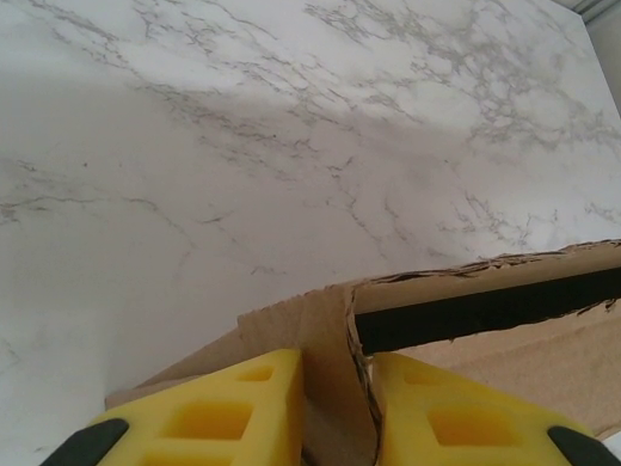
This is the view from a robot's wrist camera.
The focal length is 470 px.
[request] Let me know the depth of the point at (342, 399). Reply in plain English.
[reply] The point at (342, 399) appears at a camera distance of 0.09 m.
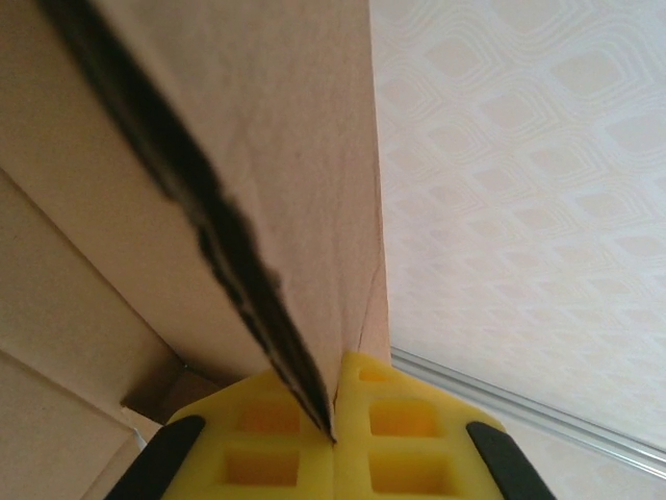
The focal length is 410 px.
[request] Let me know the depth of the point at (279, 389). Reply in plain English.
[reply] The point at (279, 389) appears at a camera distance of 0.07 m.
